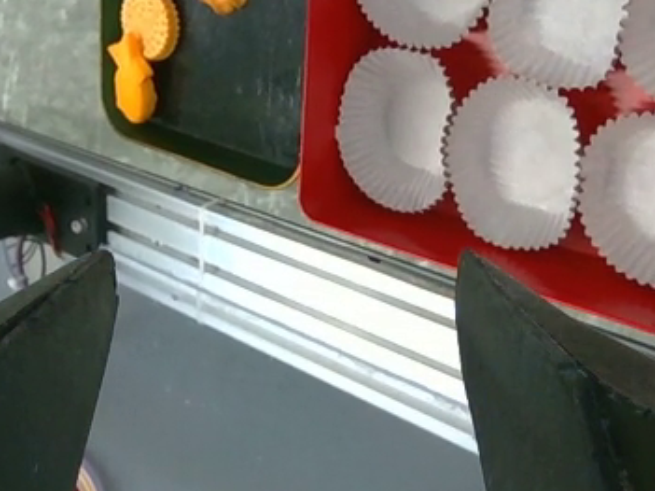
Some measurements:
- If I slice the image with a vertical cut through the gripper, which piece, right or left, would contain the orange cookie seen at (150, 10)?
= left
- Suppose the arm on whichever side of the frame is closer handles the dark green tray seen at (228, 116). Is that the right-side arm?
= no
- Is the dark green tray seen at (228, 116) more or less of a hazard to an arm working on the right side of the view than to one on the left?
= less
